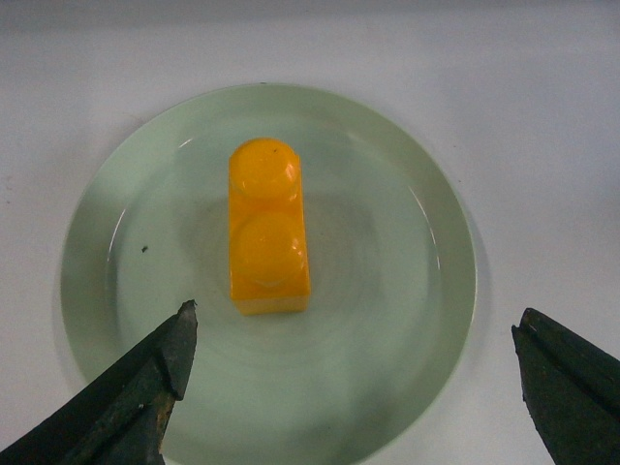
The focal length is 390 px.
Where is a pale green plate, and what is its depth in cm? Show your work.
Position in the image: (322, 385)
Endpoints: (62, 274), (475, 274)
Size in pixels = 475 - 62 = 413 px
Actual size ≈ 19.1 cm
Depth = focal length × actual size / size in pixels = 390 × 19.1 / 413 = 18.0 cm
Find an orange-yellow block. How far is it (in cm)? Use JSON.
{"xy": [267, 249], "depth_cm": 13.8}
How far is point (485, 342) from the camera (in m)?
0.194
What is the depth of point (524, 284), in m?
0.206
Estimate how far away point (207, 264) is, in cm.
19.1
